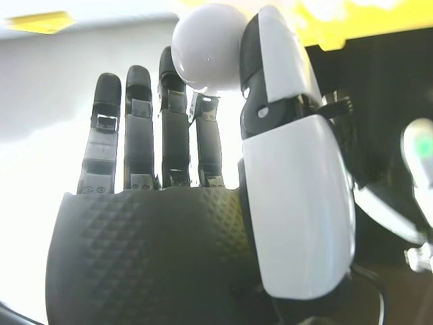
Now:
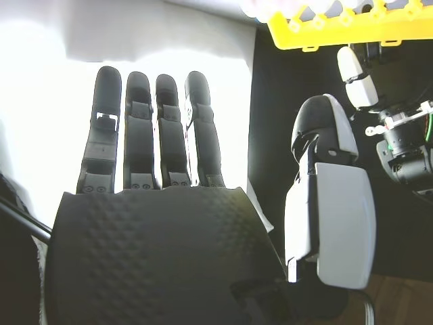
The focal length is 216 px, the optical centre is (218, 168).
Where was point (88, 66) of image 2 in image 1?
[19, 148]
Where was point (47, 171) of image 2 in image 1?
[17, 273]
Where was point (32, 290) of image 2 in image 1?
out of view
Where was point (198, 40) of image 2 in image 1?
[156, 59]
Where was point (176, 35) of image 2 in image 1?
[123, 65]
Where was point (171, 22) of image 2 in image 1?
[111, 49]
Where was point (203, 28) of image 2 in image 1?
[160, 39]
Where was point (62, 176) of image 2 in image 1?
[35, 272]
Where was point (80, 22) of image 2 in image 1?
out of view
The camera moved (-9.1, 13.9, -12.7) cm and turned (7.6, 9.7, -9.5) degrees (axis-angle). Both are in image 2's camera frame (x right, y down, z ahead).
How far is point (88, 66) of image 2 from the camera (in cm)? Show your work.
Match in image 1: (19, 148)
Lens distortion: too large to triangulate
Depth ≈ 37.2 cm
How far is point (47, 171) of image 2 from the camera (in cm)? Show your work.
Match in image 1: (17, 273)
Lens distortion: too large to triangulate
Depth ≈ 36.8 cm
